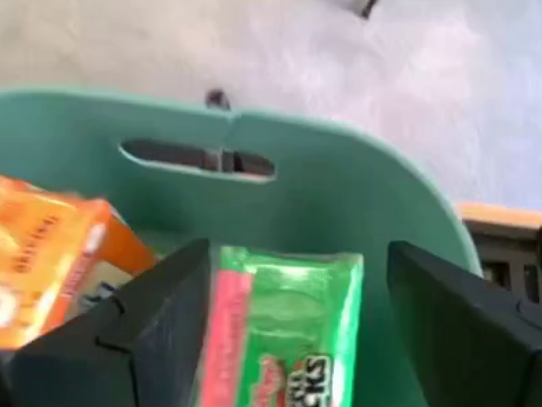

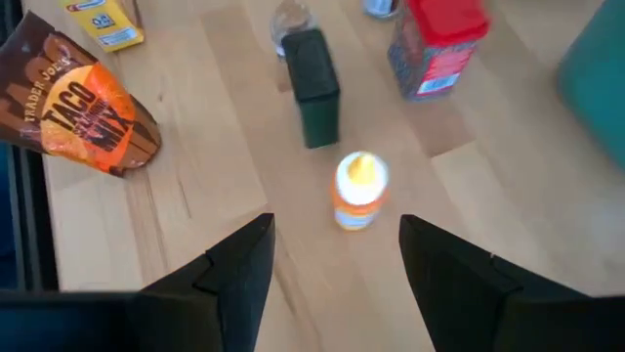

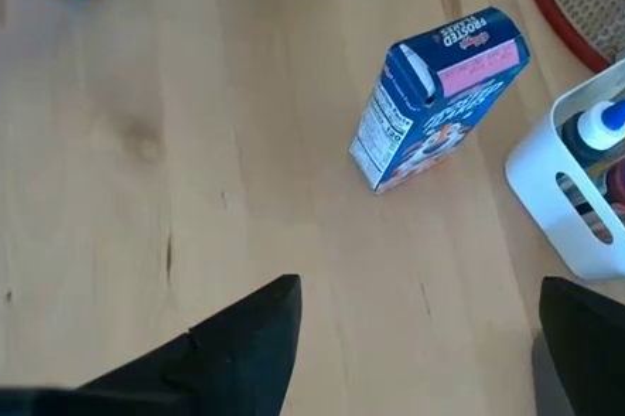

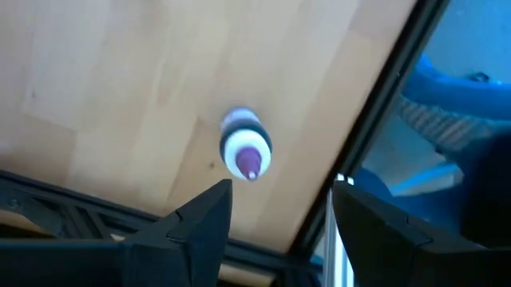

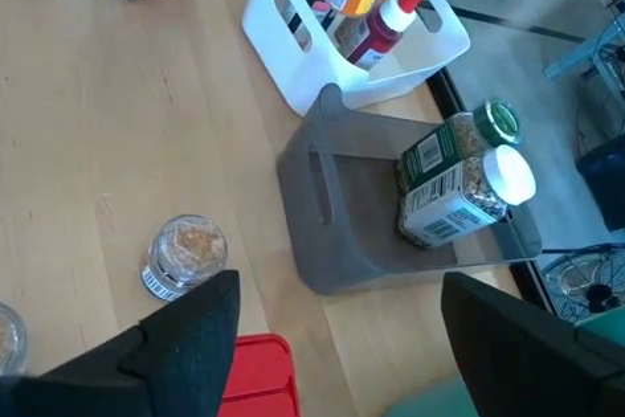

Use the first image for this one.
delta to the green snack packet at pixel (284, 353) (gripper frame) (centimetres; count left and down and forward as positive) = 0, 2, -1
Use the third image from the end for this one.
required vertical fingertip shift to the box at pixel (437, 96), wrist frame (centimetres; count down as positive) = -3
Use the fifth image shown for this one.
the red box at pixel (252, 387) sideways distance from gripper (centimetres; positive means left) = 3
